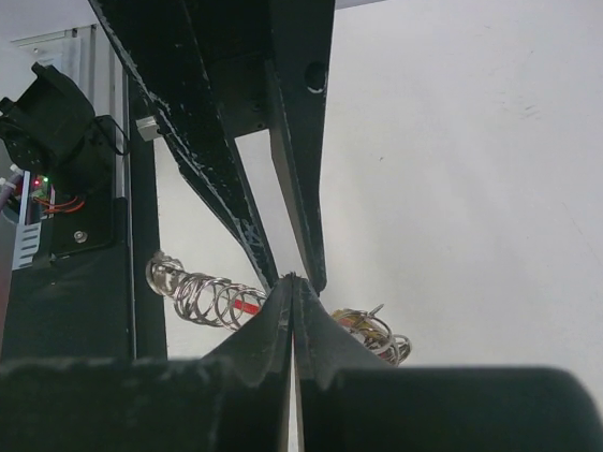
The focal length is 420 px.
Taking depth into account, pixel (273, 14) and pixel (241, 195) are 0.056 m apart.
Taking depth into account, pixel (403, 234) and pixel (120, 227) are 0.314 m apart.
Taking depth into account, pixel (535, 447) and pixel (392, 202) are 0.454 m apart.
In camera coordinates, pixel (241, 195) has a depth of 0.142 m.
The depth of pixel (392, 202) is 0.473 m.
Between pixel (273, 14) and pixel (120, 227), the one that comes first in depth is pixel (273, 14).
